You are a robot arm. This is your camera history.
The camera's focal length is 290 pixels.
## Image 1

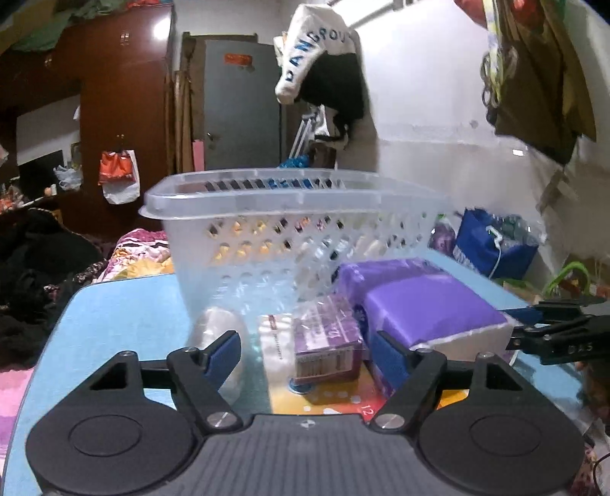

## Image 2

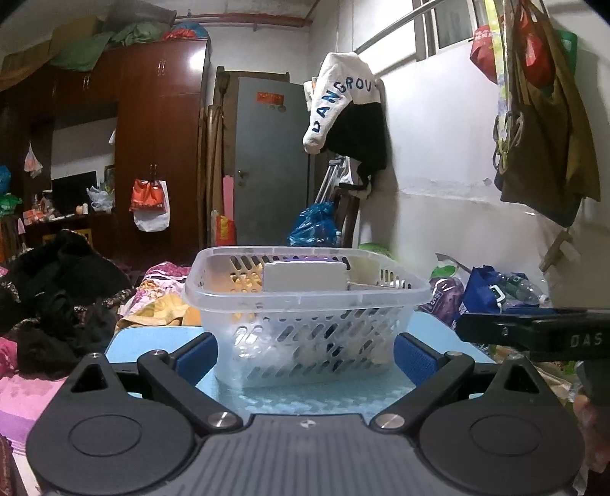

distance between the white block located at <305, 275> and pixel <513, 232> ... 78 cm
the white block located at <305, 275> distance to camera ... 32 cm
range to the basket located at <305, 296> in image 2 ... 27 cm
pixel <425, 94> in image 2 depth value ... 102 cm
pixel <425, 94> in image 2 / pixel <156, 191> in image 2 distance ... 204 cm
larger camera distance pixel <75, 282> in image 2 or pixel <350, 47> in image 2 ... Pixel <350, 47> in image 2
